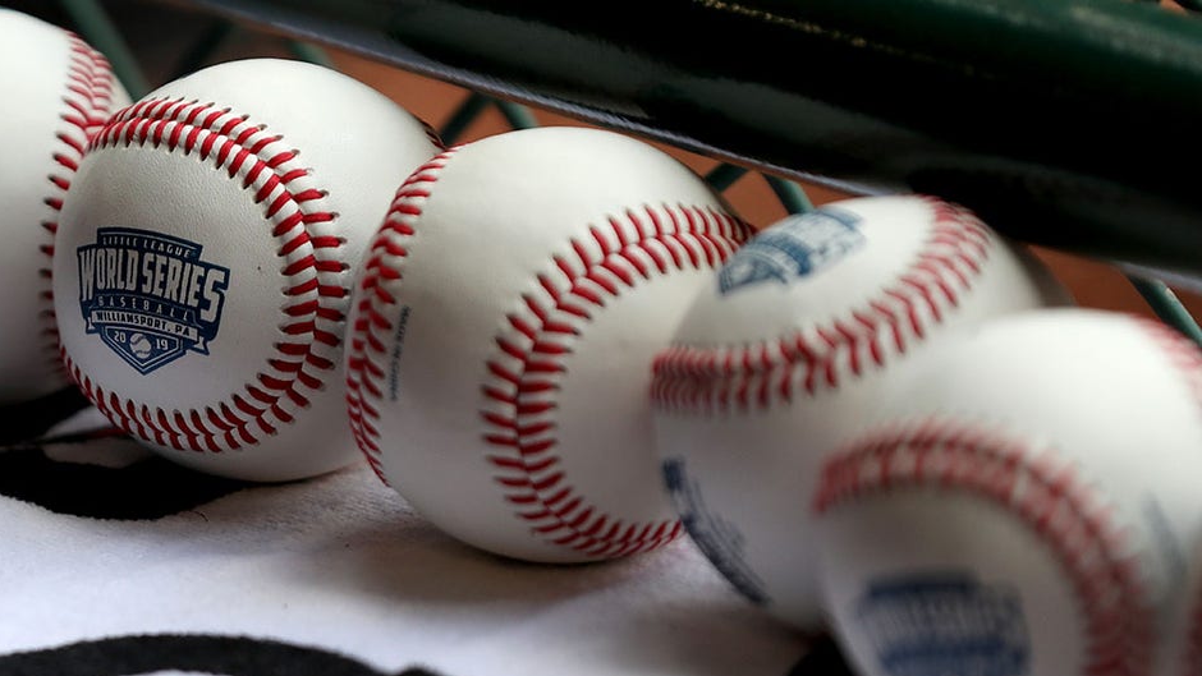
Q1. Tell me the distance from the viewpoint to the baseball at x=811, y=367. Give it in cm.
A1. 42.6 cm

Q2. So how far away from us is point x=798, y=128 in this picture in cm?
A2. 48.8 cm

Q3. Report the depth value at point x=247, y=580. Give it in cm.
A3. 50.3 cm

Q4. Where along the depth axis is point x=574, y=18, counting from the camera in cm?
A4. 51.5 cm

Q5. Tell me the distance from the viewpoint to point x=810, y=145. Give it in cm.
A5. 49.0 cm

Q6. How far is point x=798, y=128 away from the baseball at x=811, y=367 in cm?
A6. 7.9 cm

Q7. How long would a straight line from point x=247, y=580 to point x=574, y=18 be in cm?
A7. 13.3 cm

